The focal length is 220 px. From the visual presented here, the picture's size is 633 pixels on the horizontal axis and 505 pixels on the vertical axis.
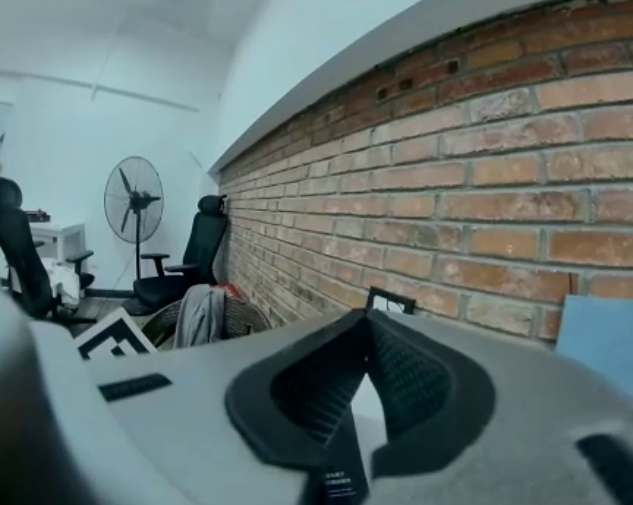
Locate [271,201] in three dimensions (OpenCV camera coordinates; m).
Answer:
(-0.211, -0.231, 1.013)

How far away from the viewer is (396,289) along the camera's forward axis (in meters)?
0.446

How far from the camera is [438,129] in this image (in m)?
0.330

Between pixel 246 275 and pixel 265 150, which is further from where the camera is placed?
pixel 246 275

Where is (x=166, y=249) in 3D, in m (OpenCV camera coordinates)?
(-1.616, 0.026, 2.274)

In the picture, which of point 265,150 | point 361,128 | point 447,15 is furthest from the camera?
point 265,150

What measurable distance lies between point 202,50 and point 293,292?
3128mm

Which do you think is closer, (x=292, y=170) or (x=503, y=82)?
(x=503, y=82)

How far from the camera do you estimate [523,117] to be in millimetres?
199

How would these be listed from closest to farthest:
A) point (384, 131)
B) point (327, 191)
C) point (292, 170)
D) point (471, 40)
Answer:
point (471, 40)
point (384, 131)
point (327, 191)
point (292, 170)

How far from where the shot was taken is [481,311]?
29.8 centimetres

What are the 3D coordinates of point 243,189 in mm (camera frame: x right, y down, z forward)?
(-494, -402, 1438)

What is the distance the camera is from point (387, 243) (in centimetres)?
46.2

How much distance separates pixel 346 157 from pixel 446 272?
402 millimetres

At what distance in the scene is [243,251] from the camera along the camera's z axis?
1385 mm

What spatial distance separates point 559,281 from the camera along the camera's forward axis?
196 millimetres

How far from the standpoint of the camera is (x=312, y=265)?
72.0cm

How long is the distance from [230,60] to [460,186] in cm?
324.6

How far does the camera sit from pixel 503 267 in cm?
26.5

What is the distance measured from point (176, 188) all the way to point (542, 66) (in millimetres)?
2839

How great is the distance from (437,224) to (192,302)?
0.971 meters

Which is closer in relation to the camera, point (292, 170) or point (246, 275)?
point (292, 170)

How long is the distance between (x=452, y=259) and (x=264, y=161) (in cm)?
107.0
